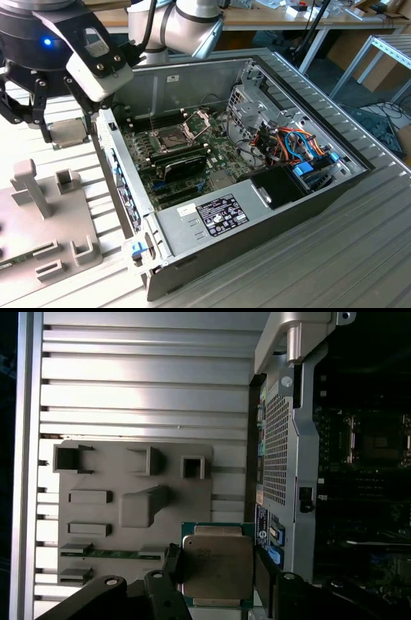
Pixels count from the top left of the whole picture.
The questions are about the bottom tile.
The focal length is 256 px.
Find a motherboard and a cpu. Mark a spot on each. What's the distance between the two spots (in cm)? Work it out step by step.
Motherboard: pixel (366, 505), depth ≈ 34.4 cm
Cpu: pixel (218, 572), depth ≈ 15.1 cm
Gap in the image plane ≈ 21.3 cm
Depth gap = 34.4 − 15.1 = 19.3 cm
Distance = √(gap in the image plane² + depth gap²) = √(21.3² + 19.3²) = 28.7 cm
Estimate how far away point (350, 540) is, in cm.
28.3
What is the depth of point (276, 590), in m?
0.106
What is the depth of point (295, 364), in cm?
21.1
